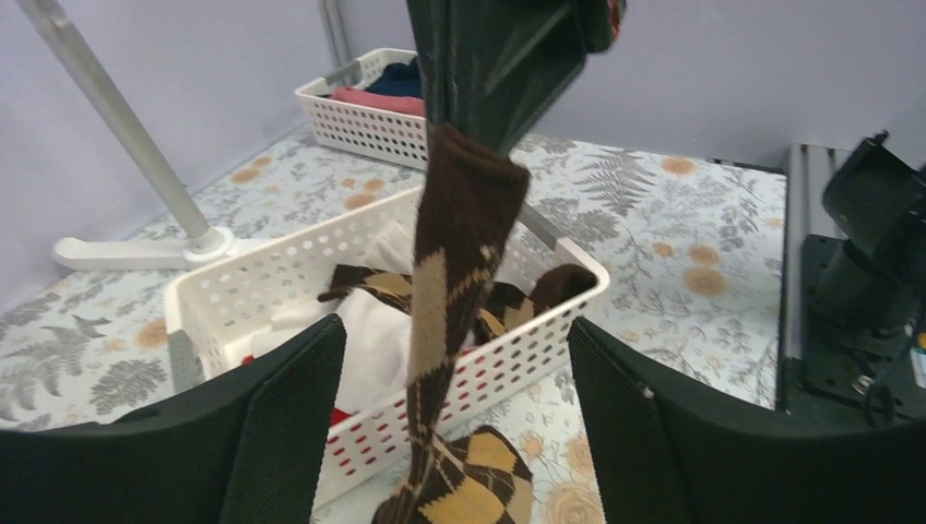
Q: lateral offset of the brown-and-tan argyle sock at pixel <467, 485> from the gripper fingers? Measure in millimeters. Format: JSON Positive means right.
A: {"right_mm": 3}
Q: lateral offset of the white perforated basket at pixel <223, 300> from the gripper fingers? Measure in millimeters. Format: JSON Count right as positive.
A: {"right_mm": -210}
